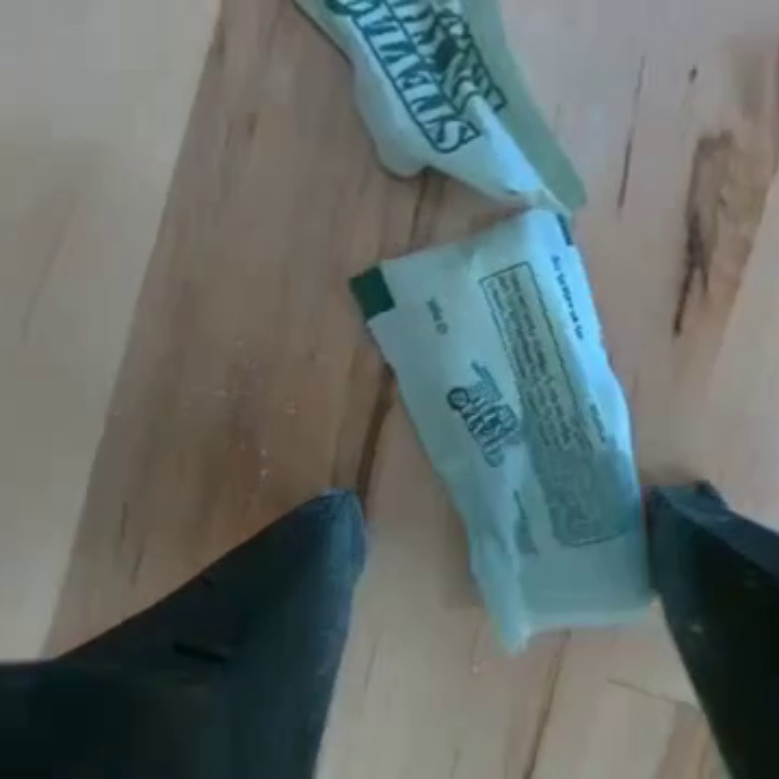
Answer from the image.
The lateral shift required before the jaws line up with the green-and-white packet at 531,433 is 0.3 centimetres to the right.
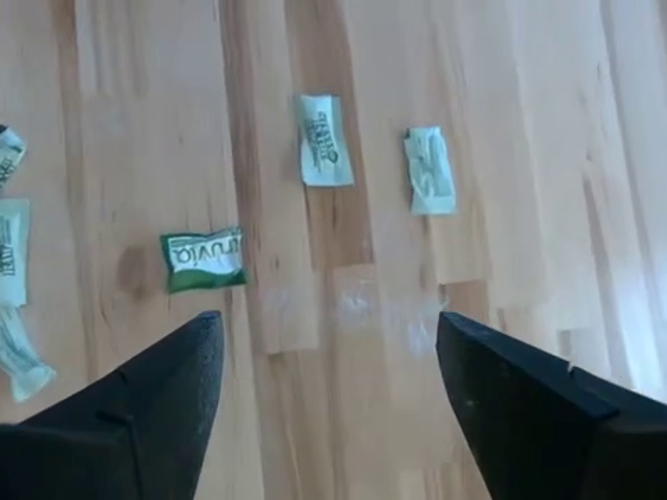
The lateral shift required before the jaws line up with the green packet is 6.4 centimetres to the left.
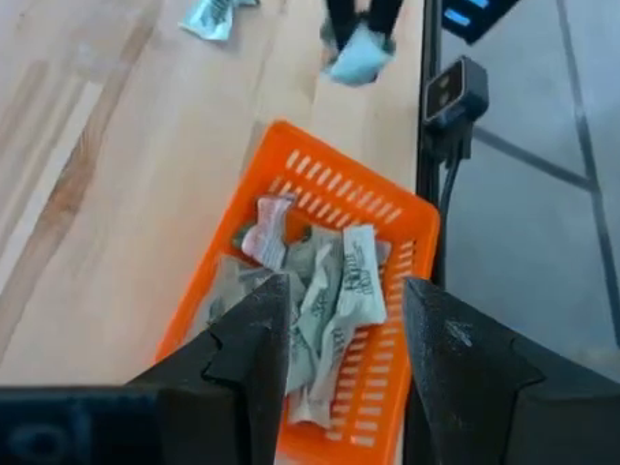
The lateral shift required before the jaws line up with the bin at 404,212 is 4.3 centimetres to the right.
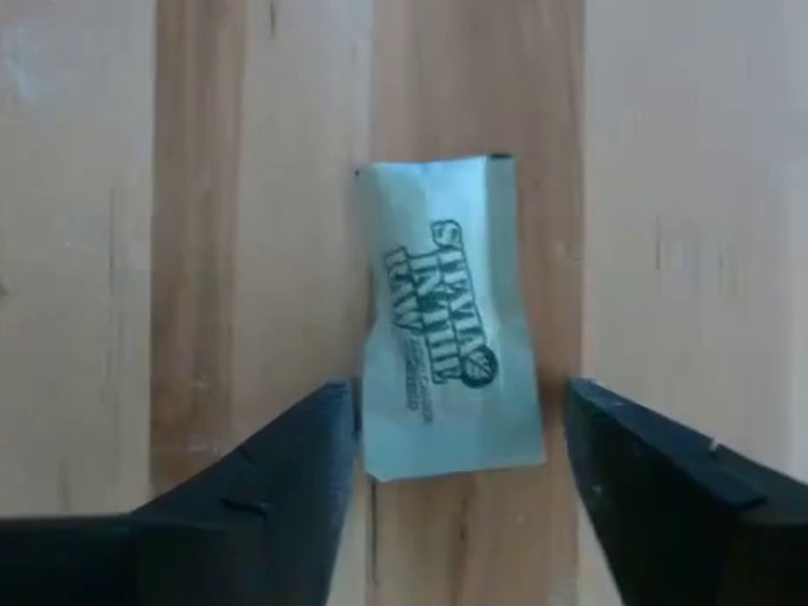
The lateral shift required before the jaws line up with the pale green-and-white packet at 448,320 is 0.4 centimetres to the left.
